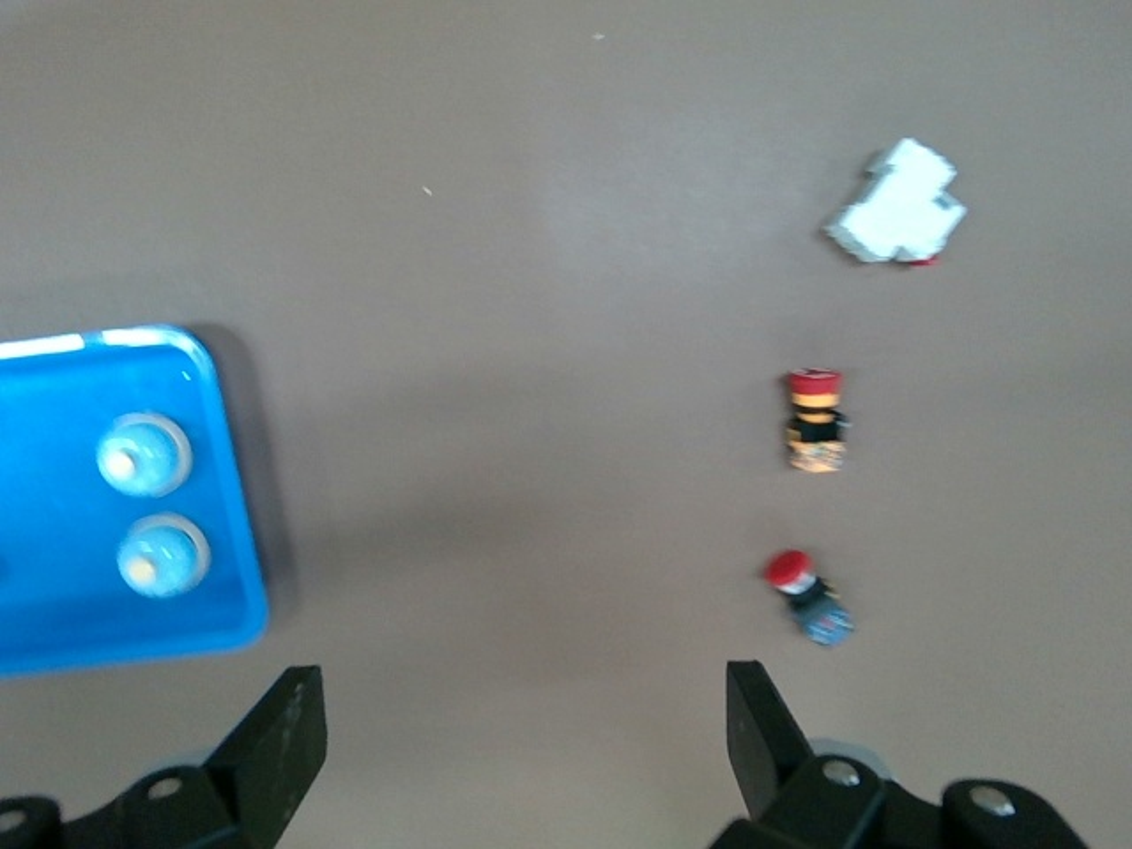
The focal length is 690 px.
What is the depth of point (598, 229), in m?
0.518
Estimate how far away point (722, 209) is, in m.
0.515
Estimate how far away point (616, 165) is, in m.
0.509
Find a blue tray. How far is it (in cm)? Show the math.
Position in the image: (68, 609)
Endpoints: (98, 333), (135, 658)
Size in pixels = √((135 − 98)² + (658 − 333)²) = 327 px
Physical size ≈ 26.5 cm
Depth = focal length × physical size ÷ size in pixels = 690 × 26.5 ÷ 327 = 55.9 cm
